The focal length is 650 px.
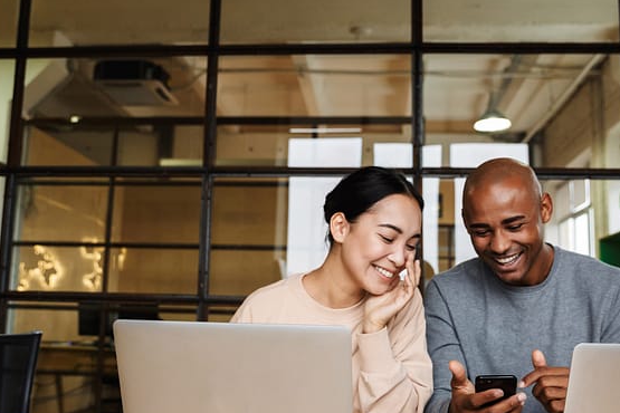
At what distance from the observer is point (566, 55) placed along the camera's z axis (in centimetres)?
263

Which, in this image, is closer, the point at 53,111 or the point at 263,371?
the point at 263,371

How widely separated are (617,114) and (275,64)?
56.3 inches

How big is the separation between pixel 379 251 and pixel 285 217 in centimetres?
124

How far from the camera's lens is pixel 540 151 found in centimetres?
262

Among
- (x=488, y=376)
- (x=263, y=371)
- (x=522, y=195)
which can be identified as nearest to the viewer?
(x=263, y=371)

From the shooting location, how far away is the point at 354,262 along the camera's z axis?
162 cm

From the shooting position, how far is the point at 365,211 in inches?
64.6

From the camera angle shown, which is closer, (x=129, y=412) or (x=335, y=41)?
(x=129, y=412)

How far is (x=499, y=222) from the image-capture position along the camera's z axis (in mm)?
1643

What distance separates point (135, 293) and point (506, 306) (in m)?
1.61

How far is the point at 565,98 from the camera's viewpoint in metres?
2.68

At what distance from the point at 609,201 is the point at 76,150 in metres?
2.28

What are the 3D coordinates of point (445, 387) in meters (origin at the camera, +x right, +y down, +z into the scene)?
(0.32, 0.43, 1.50)

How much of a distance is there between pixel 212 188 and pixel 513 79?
1.34 m

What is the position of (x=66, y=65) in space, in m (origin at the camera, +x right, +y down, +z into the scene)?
(-1.07, -0.62, 2.90)

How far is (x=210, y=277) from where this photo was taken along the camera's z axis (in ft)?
8.75

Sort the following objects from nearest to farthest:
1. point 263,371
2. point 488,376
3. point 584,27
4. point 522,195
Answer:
point 263,371
point 488,376
point 522,195
point 584,27

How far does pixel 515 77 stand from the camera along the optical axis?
8.93ft

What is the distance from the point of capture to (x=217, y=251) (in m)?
2.73

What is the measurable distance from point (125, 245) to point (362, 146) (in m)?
1.17

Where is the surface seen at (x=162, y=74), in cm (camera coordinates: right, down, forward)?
(-67, -60, 299)

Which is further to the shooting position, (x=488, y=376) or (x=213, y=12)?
(x=213, y=12)
